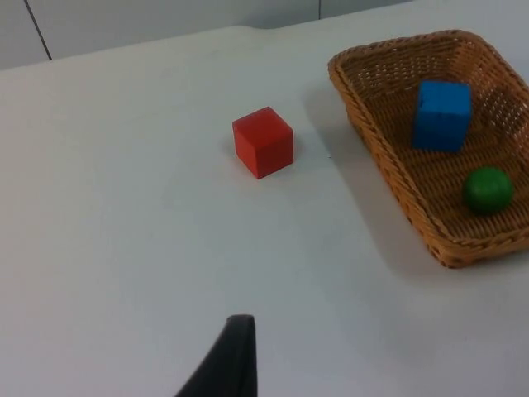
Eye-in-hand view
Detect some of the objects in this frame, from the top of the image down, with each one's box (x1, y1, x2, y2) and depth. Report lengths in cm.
brown wicker basket: [329, 31, 529, 267]; 60.2 cm
blue cube: [412, 81, 471, 152]; 51.1 cm
red cube: [233, 107, 293, 179]; 51.7 cm
green ball: [463, 167, 513, 215]; 45.9 cm

